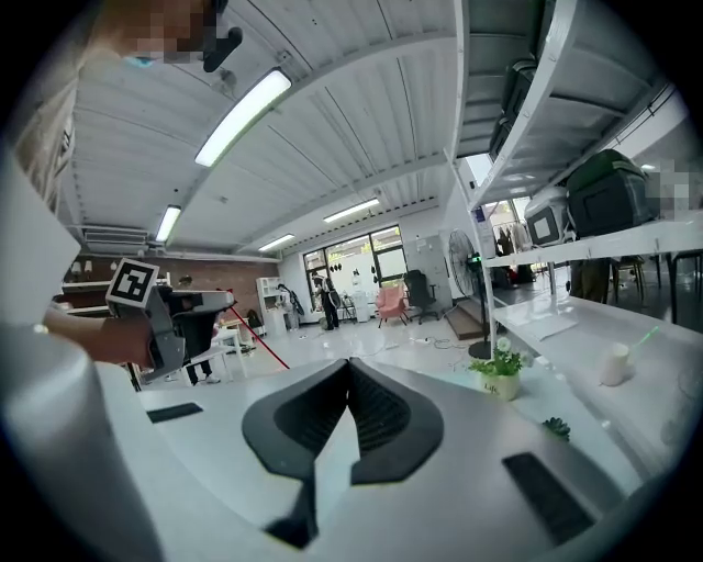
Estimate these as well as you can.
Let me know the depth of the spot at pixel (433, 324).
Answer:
2.9 metres
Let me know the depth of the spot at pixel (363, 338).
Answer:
3.1 metres
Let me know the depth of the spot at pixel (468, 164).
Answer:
3.4 metres
